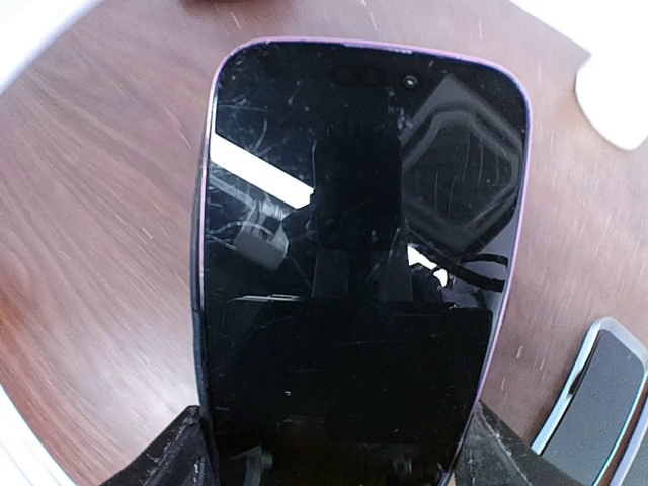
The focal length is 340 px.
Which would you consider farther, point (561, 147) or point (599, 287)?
point (561, 147)

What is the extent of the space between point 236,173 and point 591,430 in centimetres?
27.6

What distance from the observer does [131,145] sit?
0.816ft

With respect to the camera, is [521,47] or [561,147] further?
[521,47]

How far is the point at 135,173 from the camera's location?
0.240 meters

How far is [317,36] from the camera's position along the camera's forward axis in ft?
0.954

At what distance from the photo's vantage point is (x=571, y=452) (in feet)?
0.546

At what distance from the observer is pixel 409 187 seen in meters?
0.071

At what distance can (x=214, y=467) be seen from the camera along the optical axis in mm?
81

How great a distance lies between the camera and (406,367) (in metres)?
0.076

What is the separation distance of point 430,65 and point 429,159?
2.2 cm

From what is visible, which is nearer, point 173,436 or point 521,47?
point 173,436

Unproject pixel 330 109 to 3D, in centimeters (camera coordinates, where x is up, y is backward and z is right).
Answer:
(2.7, -6.9, 0.0)

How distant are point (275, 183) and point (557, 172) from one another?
0.279 meters

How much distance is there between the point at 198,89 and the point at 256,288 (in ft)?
0.853

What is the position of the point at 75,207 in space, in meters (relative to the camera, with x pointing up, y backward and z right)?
(0.028, -0.231, -0.210)

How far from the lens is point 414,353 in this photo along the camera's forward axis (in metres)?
0.076

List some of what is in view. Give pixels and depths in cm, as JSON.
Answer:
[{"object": "phone", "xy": [354, 253], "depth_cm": 7.3}]
